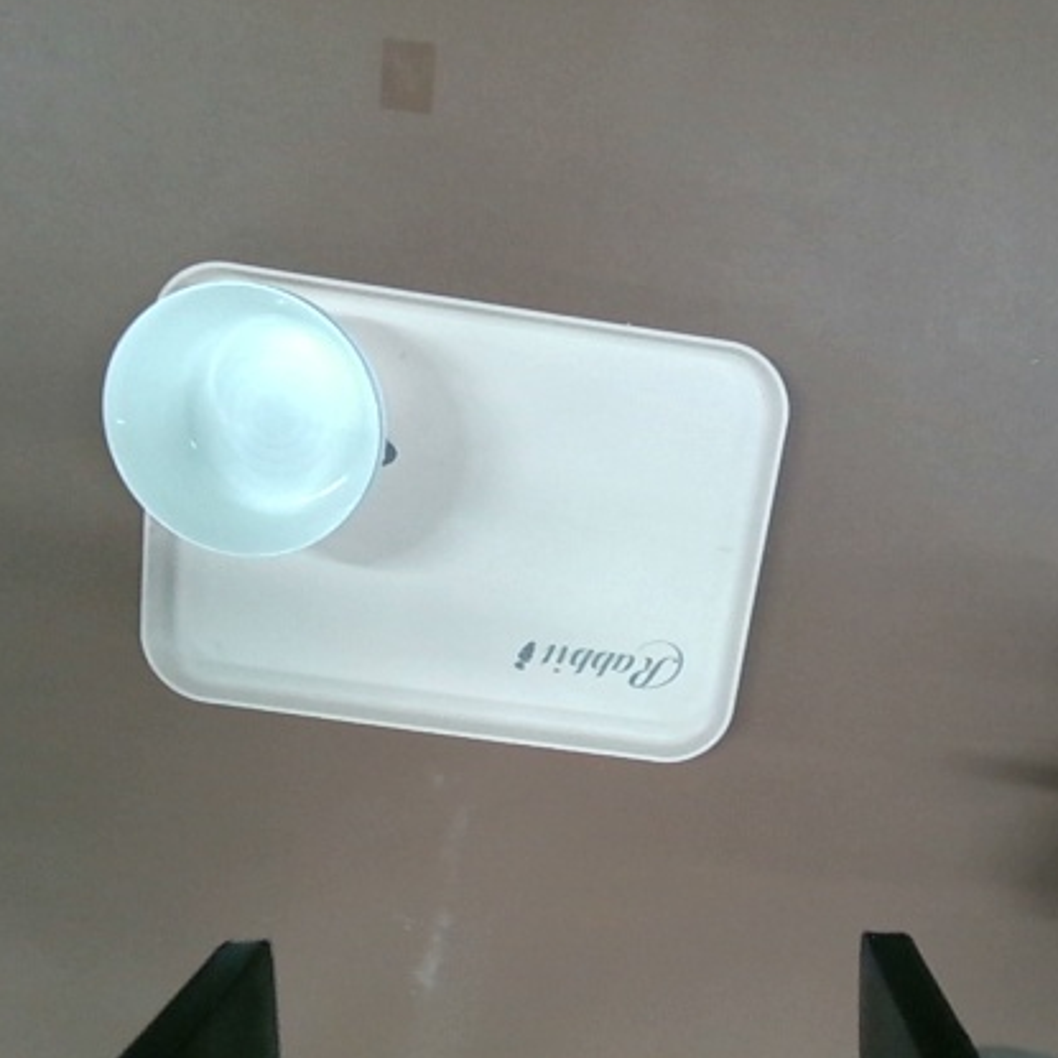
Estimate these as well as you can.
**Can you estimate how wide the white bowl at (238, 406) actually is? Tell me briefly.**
To fit around the white bowl at (238, 406), the fingers should spread 0.118 meters.

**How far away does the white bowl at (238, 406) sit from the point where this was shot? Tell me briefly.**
In this image, the depth of the white bowl at (238, 406) is roughly 0.467 meters.

